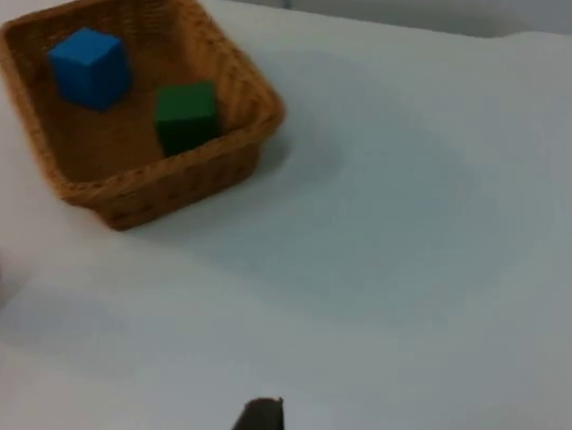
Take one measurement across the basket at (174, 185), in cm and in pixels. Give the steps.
Actual size ≈ 19.7 cm
Edge pixels: (30, 142), (243, 52)
Size in pixels = √((243 - 30)² + (142 - 52)²) = 231 px
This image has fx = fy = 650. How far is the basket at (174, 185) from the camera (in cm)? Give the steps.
Depth = focal length × actual size / size in pixels = 650 × 19.7 / 231 = 55.4 cm
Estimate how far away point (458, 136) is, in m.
0.598
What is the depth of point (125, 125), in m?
0.613
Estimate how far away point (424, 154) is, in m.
0.584
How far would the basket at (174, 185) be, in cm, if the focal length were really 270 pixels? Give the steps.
Depth = focal length × actual size / size in pixels = 270 × 19.7 / 231 = 23.0 cm
